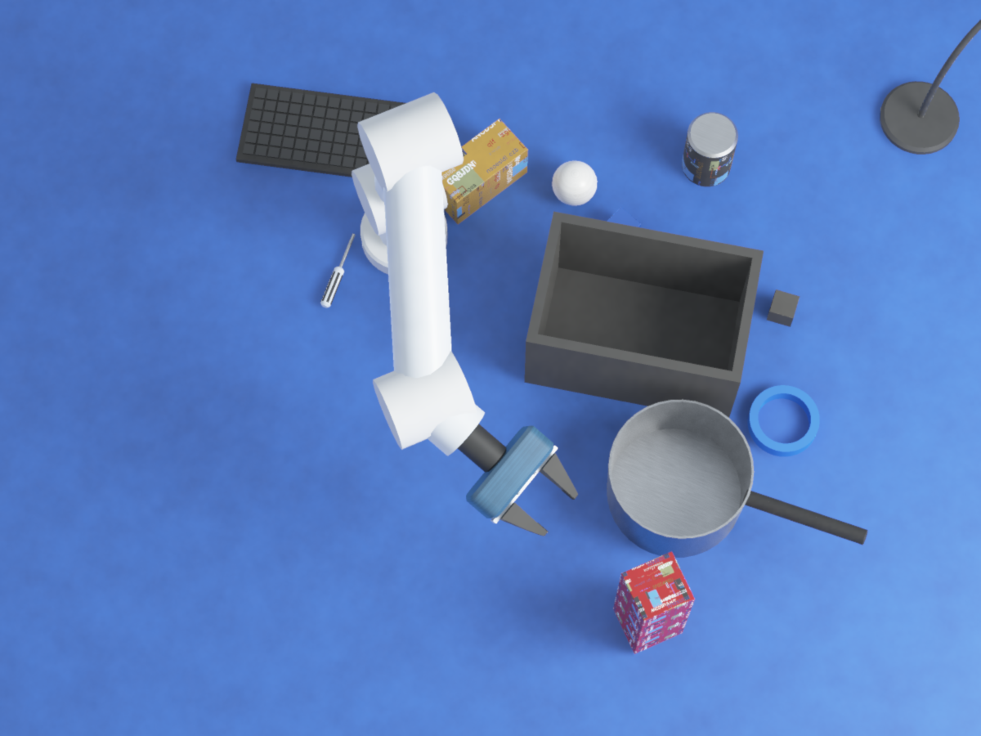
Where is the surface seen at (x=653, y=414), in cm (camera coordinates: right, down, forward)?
(22.9, 6.5, 298.0)

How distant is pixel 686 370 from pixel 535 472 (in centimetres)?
29.9

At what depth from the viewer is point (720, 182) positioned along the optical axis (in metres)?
3.183

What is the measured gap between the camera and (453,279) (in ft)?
10.295

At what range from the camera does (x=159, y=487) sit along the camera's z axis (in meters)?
3.030

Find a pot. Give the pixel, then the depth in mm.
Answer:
(691,482), 3027 mm

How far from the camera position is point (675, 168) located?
10.491ft

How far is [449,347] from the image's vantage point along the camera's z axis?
272.9 cm

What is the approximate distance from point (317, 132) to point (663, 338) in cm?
61.0

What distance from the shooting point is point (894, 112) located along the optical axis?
3209 millimetres

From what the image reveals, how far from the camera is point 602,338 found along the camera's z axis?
10.177ft

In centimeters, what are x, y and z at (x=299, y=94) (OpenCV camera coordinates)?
(-29.0, -41.6, 322.3)

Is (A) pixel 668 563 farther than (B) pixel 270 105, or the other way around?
(B) pixel 270 105

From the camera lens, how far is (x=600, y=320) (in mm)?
3112

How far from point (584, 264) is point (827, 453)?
1.467 ft

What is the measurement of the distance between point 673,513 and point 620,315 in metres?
0.311

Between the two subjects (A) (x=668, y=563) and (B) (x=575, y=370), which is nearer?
(A) (x=668, y=563)

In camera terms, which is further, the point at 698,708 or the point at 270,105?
the point at 270,105
